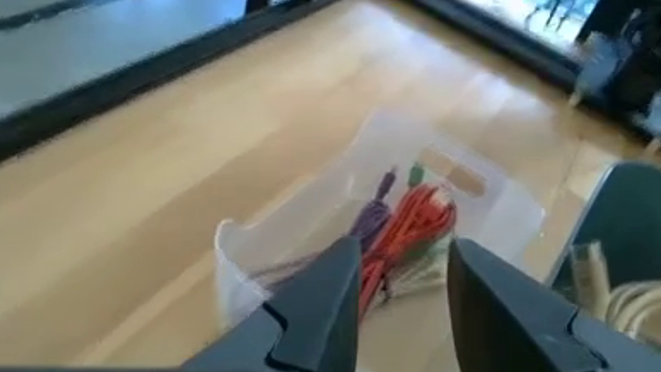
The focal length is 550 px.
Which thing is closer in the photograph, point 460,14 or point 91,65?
point 460,14

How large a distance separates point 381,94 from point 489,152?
121mm

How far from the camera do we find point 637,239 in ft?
1.252

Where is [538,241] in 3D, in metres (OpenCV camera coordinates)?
(0.177, 0.047, 0.464)

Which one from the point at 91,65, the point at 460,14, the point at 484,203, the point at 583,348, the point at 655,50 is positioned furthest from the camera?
the point at 91,65

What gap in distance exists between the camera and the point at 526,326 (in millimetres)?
69

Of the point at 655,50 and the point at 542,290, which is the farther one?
the point at 655,50

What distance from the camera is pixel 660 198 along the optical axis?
36.6 cm

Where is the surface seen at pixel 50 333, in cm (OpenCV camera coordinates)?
(-14.9, 7.9, 30.2)

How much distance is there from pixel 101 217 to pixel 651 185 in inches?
14.31

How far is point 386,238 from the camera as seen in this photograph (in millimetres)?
359

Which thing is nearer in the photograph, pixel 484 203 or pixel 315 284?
pixel 315 284

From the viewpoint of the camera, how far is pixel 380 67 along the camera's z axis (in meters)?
0.594

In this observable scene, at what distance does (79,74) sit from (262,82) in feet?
4.739

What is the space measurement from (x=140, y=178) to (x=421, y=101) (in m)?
0.298

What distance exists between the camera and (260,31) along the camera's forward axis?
564mm

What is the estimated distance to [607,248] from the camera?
0.386m

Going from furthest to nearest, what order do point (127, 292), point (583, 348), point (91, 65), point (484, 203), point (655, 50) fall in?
1. point (91, 65)
2. point (655, 50)
3. point (484, 203)
4. point (127, 292)
5. point (583, 348)

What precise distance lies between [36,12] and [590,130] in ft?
6.192

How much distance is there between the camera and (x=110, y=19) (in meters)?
2.001

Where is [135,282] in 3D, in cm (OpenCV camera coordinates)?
(-11.6, 5.8, 33.7)

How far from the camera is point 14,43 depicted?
69.30 inches

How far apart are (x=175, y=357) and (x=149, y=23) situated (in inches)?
77.54
